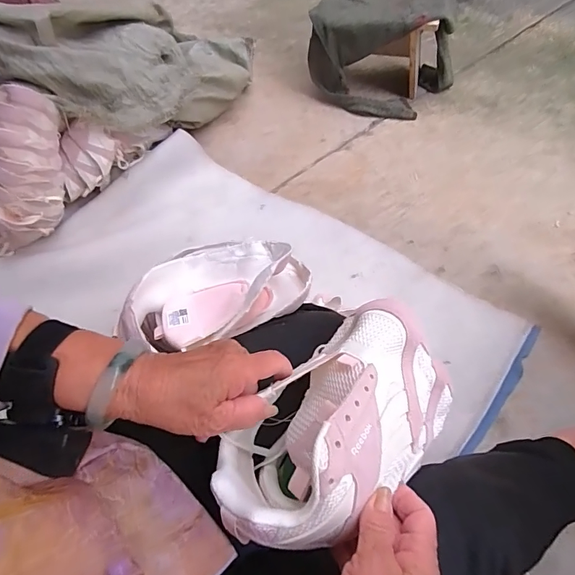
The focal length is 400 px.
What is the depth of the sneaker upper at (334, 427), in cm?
32.7
